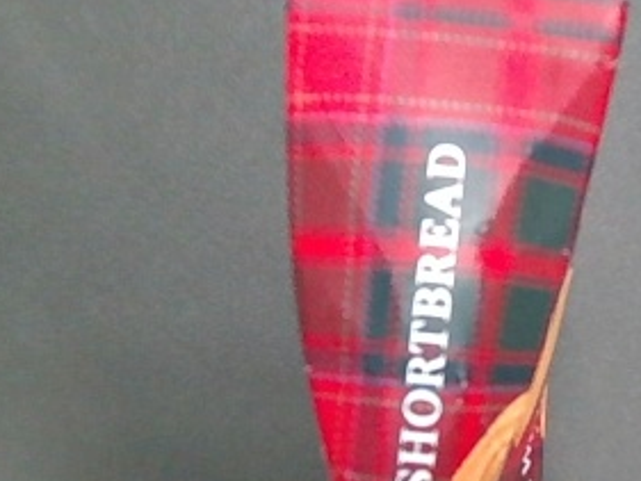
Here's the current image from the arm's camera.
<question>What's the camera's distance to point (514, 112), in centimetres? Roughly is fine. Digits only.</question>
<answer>10</answer>
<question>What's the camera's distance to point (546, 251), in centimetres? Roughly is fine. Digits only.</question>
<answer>10</answer>
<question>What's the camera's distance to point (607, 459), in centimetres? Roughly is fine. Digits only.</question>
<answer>22</answer>
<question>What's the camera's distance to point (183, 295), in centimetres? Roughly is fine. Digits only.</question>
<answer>24</answer>
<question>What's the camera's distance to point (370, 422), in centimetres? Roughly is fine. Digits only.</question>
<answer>10</answer>
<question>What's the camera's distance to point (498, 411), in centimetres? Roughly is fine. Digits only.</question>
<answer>10</answer>
